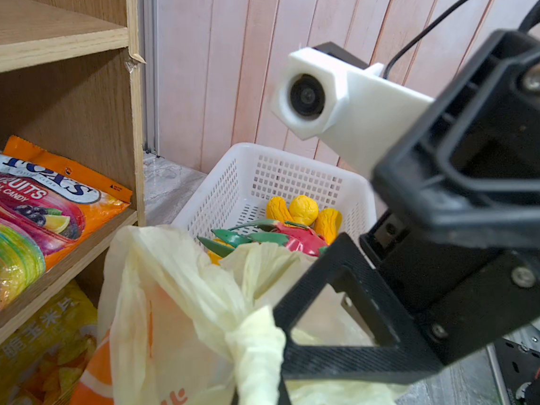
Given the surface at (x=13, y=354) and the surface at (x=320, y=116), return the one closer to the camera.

The surface at (x=320, y=116).

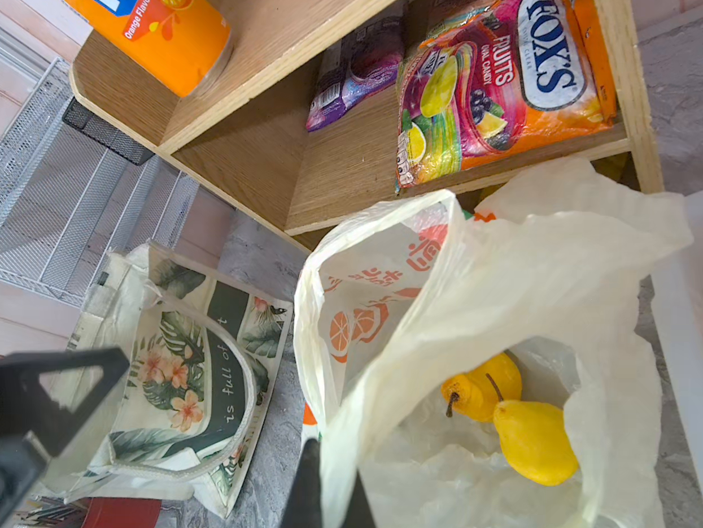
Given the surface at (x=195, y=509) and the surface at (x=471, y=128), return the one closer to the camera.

The surface at (x=471, y=128).

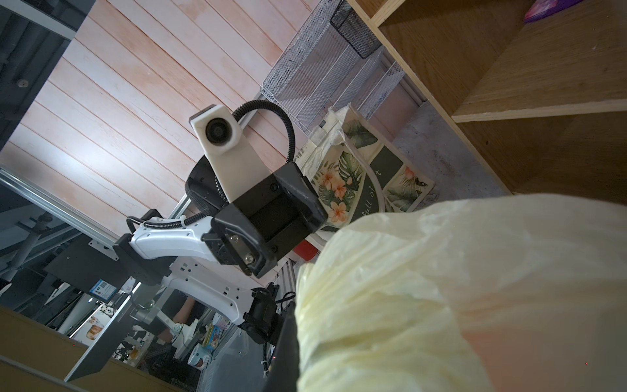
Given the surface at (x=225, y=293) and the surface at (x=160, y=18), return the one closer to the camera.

The surface at (x=225, y=293).

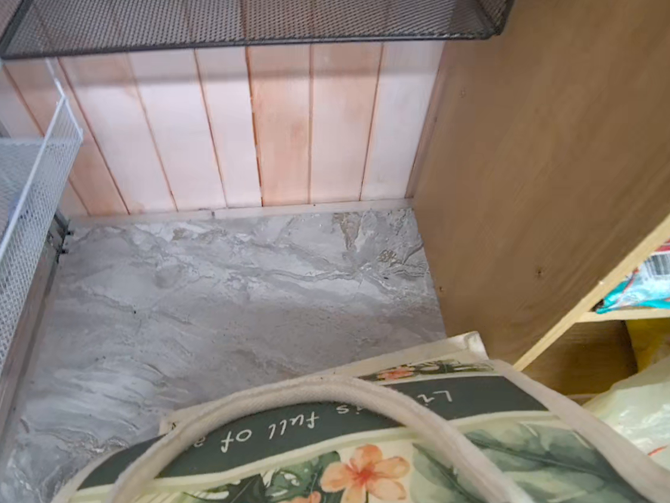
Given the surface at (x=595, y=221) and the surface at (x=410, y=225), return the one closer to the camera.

The surface at (x=595, y=221).

